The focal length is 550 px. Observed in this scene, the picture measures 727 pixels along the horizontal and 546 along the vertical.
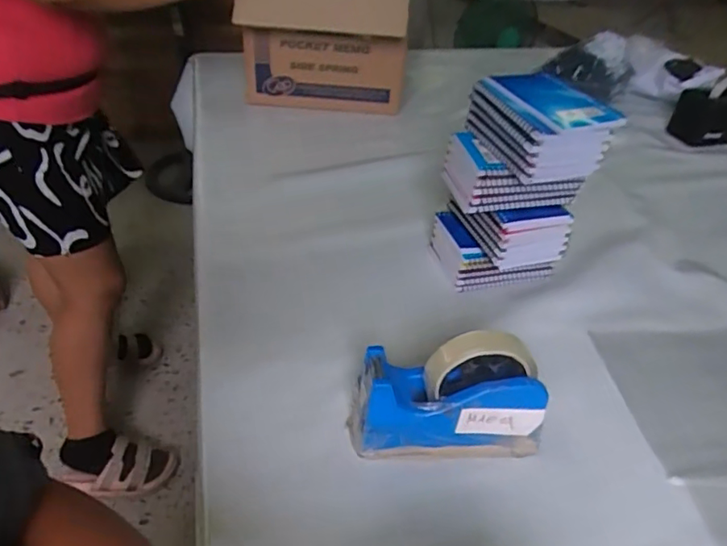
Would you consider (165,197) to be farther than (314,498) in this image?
Yes

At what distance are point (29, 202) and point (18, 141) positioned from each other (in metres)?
0.114

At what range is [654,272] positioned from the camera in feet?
2.335

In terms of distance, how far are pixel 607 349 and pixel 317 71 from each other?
0.724 m

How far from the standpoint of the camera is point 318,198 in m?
0.820

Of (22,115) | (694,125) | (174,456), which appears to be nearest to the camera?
(22,115)

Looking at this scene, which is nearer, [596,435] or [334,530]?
[334,530]

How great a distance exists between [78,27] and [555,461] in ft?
2.849

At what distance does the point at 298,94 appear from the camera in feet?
3.369

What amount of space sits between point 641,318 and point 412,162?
1.437 ft

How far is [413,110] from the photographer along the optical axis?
1084mm

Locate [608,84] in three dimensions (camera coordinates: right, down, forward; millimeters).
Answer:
(494, -381, 1094)

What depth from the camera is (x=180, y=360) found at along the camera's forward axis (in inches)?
63.41

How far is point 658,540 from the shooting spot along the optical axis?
0.437 meters

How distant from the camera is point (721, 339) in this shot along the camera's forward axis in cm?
62.9

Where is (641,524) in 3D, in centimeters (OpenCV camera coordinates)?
(22.4, 20.2, 44.6)

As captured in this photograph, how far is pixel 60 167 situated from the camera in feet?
3.301

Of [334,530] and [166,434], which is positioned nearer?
[334,530]

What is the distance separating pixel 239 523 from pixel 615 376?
0.399m

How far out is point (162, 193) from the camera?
7.286ft

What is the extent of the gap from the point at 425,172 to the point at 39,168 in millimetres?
687

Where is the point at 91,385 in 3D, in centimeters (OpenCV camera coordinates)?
(-65.5, 26.9, 132.2)

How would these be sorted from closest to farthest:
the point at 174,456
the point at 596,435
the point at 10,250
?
the point at 596,435
the point at 174,456
the point at 10,250
